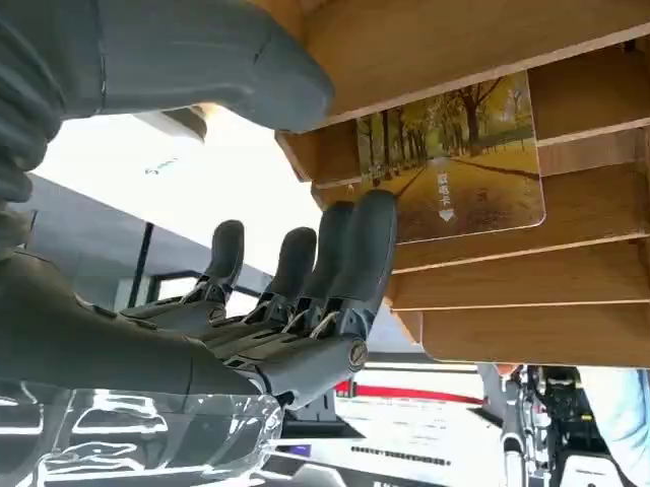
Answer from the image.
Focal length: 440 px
[INFO] nearer of point (507, 297) and point (460, 51): point (460, 51)
[INFO] point (505, 211) distance from lens (inches): 4.9
[INFO] point (464, 256) distance from lens (inches): 6.5
